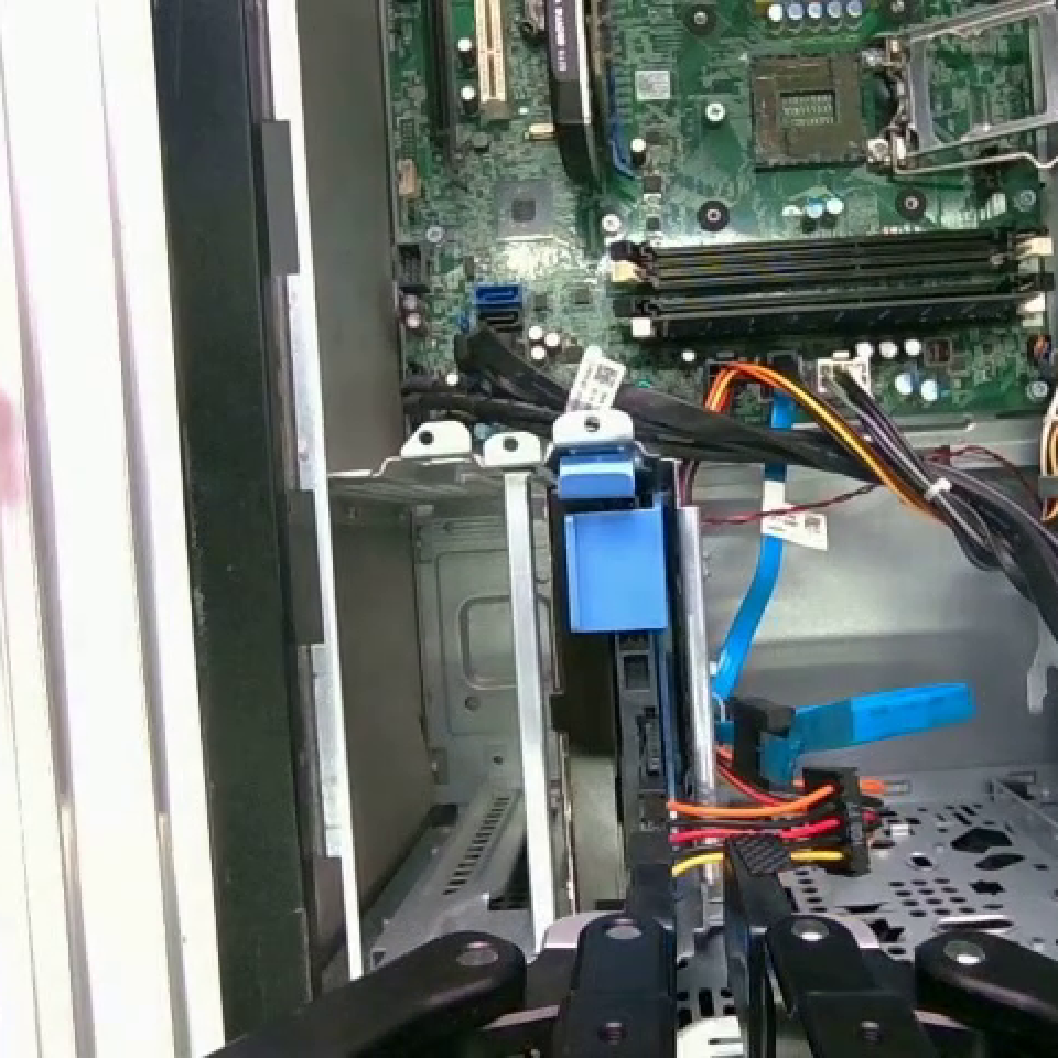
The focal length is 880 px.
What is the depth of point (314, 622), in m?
0.179
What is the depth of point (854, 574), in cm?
34.8
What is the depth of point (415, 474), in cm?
21.0
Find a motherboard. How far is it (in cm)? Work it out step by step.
Position in the image: (662, 186)
Edge pixels: (395, 207), (1041, 207)
Size in pixels = 1041 - 395 = 646 px
Real size ≈ 24.3 cm
Depth = focal length × real size / size in pixels = 880 × 24.3 / 646 = 33.1 cm
